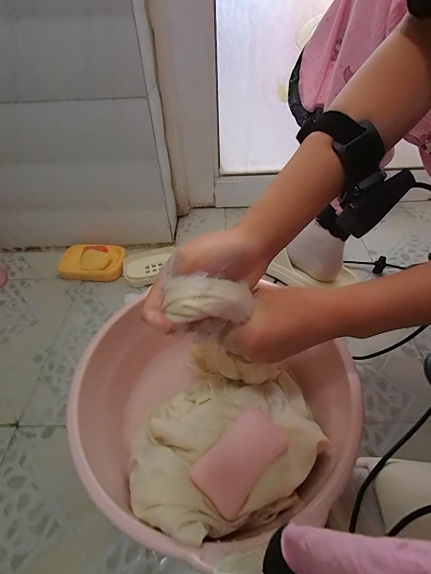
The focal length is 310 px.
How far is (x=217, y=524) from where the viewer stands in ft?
0.850

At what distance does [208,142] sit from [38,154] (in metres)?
0.335

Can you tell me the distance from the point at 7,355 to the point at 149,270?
0.289 metres

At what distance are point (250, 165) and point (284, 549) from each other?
71.7 cm

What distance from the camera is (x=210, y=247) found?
0.821 ft

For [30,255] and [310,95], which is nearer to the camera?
[310,95]

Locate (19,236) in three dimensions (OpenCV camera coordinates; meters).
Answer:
(-0.429, -0.110, 0.681)

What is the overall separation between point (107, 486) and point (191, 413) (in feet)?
0.434

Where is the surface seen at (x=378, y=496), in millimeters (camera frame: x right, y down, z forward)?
(171, 221, 328)

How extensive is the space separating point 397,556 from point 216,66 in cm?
70.5

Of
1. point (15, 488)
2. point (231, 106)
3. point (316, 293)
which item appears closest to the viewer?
point (316, 293)

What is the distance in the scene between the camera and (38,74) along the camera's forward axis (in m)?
0.458

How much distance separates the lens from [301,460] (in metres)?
0.300

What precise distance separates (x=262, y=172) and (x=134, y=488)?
25.93 inches

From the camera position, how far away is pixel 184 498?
0.264 meters

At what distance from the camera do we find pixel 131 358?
43.0cm

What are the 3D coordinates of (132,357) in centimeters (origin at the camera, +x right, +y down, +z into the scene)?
(-11.5, 9.8, 43.1)

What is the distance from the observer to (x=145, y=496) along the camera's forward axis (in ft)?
0.877

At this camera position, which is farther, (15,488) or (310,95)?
(310,95)

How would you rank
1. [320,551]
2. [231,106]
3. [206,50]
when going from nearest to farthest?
[320,551] < [206,50] < [231,106]

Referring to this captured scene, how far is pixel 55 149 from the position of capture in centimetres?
54.8

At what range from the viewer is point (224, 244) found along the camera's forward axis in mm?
253

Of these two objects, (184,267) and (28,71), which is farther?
(28,71)
